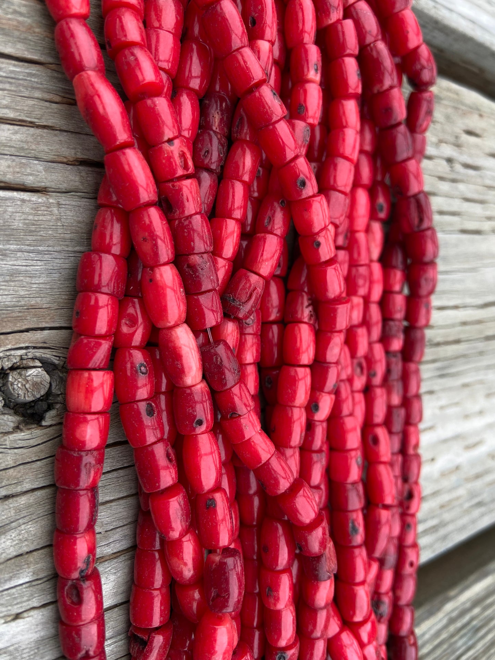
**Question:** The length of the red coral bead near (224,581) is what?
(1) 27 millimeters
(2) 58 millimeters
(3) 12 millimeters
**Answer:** 3

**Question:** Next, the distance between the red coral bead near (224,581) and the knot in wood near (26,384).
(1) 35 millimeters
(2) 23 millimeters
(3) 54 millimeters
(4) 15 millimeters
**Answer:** 3

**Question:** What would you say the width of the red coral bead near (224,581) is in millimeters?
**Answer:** 8 millimeters

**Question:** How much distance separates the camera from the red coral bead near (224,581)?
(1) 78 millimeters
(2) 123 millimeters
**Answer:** 2

